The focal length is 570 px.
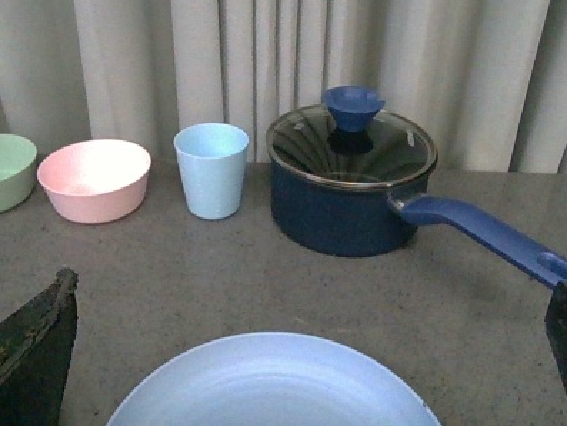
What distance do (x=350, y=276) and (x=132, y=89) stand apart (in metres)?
0.331

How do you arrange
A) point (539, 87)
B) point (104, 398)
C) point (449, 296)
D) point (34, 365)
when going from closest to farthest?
point (34, 365), point (104, 398), point (449, 296), point (539, 87)

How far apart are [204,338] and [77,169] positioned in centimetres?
29.3

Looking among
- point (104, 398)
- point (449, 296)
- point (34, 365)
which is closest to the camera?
point (34, 365)

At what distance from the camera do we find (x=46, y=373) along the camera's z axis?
0.286ft

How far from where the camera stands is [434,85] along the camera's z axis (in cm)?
65.8

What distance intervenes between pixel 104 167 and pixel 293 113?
0.231 metres

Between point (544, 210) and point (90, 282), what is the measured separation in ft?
1.593

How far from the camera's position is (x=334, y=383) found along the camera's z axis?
16.68 inches

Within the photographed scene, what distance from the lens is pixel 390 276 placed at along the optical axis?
539 millimetres

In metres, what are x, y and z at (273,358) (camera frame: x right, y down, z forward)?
(-0.008, 0.107, 0.432)

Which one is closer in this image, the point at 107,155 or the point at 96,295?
the point at 96,295

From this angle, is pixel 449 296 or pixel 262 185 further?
pixel 262 185

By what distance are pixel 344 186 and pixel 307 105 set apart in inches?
7.25

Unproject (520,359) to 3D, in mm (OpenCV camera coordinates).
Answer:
(186, 114, 461)

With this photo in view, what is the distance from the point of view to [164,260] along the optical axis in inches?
21.40

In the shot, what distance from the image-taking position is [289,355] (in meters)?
0.434

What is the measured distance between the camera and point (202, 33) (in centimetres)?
59.5

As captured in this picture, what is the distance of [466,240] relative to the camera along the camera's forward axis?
0.588 meters

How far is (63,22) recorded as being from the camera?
625 millimetres

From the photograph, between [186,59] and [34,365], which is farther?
[186,59]

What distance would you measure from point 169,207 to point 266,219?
107mm

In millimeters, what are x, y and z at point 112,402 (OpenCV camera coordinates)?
(-124, 136, 414)
